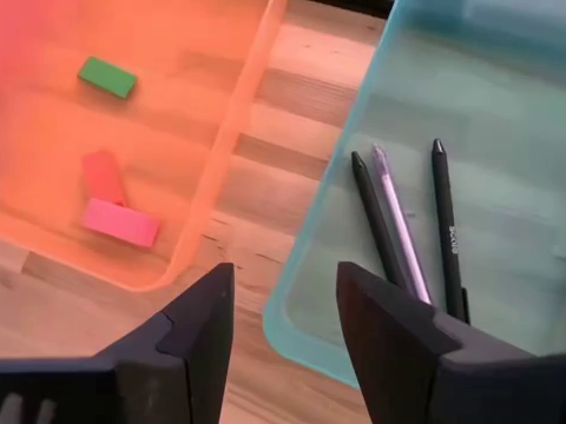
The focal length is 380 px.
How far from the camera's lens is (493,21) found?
280 mm

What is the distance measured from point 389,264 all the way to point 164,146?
184 mm

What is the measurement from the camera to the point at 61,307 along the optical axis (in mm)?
261

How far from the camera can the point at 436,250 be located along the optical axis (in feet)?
0.89

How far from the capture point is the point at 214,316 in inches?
2.86

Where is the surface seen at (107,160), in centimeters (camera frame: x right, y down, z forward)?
(-13.3, -3.9, 28.0)

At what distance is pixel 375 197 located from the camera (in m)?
0.27

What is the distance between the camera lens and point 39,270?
266 mm

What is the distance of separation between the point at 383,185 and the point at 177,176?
5.90 inches

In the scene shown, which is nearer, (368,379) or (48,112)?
(368,379)

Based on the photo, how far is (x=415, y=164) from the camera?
0.932 ft

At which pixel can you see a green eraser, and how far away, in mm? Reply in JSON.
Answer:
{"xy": [106, 78], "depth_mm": 287}

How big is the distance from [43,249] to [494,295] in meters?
0.32

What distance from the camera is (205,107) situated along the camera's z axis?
0.958 ft

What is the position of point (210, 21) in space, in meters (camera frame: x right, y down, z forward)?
(-0.059, -0.155, 0.306)

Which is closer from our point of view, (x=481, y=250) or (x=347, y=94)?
(x=481, y=250)

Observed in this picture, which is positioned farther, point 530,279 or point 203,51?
point 203,51

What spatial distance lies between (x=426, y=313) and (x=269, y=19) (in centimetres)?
26.2
